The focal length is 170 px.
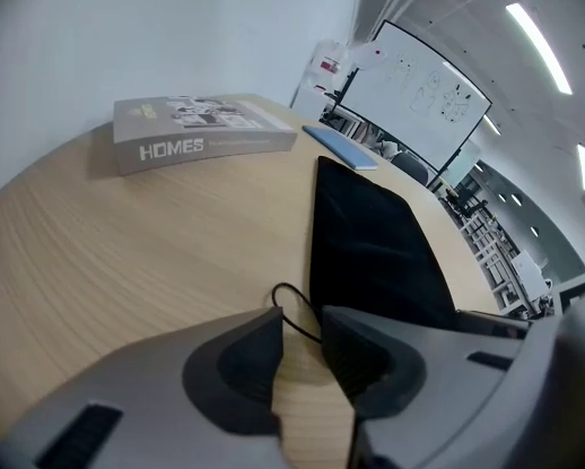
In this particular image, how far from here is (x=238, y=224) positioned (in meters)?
0.158

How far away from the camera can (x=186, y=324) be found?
9.3 cm

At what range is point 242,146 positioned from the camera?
22.4 cm

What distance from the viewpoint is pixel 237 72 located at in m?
0.445

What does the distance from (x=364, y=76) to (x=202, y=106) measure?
5.045ft

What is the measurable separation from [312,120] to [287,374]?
74.1 centimetres

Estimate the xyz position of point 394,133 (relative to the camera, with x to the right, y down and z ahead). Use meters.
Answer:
(0.911, -0.897, 1.233)

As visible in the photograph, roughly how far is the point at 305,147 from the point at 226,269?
0.322m

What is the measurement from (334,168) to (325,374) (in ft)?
0.993

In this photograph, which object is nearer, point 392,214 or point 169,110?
point 169,110

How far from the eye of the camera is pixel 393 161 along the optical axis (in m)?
1.383

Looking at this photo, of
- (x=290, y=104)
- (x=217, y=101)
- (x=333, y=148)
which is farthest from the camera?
(x=290, y=104)

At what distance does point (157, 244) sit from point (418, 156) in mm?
1874

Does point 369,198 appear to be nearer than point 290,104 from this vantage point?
Yes

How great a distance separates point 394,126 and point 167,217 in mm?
1737

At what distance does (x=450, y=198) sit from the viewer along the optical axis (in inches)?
163.46

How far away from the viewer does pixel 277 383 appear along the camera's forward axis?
0.091 m

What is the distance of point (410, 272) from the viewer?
192 mm

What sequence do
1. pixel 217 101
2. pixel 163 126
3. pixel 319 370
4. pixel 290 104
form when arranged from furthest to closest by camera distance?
pixel 290 104
pixel 217 101
pixel 163 126
pixel 319 370

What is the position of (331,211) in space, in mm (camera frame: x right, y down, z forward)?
(49, -28, 209)

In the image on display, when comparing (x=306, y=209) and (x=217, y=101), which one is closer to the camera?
(x=306, y=209)

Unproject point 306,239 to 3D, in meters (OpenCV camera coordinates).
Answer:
(0.015, 0.005, 0.180)

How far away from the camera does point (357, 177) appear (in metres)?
0.310
